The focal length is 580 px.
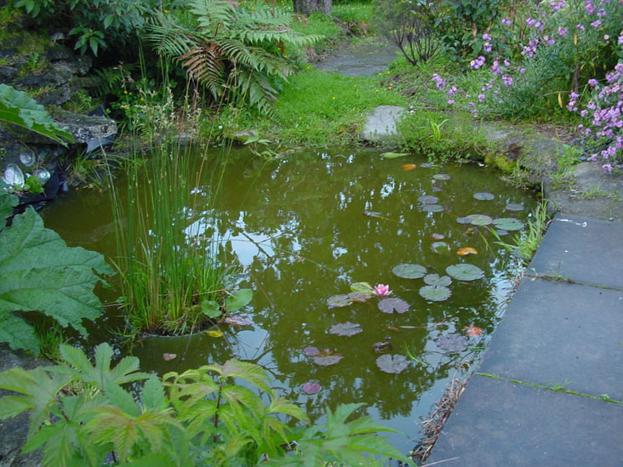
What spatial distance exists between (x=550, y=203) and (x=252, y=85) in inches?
109

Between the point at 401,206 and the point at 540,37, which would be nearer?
the point at 401,206

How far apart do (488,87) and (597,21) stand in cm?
96

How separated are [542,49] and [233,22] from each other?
2.63m

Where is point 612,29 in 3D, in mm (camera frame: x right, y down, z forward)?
(2134, -1449, 4120)

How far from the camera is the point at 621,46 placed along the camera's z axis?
397cm

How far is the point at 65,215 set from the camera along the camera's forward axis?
355 cm

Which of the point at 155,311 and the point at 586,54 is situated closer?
the point at 155,311

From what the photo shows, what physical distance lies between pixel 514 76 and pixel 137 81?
10.4 feet

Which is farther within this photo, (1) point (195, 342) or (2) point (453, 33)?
(2) point (453, 33)

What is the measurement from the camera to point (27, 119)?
5.62 feet

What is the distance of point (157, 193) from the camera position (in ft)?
7.98

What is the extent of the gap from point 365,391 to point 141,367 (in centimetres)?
86

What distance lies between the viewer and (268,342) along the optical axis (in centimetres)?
236

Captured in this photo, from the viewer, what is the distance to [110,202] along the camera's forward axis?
12.3 feet

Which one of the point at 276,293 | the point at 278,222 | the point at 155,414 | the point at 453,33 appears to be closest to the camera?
the point at 155,414

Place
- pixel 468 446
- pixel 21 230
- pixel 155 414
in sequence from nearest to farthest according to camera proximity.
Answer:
pixel 155 414 → pixel 468 446 → pixel 21 230

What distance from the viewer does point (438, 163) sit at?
4.24 m

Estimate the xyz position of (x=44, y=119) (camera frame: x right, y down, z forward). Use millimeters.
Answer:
(-829, -354, 1827)

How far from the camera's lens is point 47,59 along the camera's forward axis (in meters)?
4.18

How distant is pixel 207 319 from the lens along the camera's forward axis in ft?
8.16

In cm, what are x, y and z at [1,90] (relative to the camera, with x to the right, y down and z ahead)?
(-92, -43, 175)

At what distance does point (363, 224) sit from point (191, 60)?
2340 mm
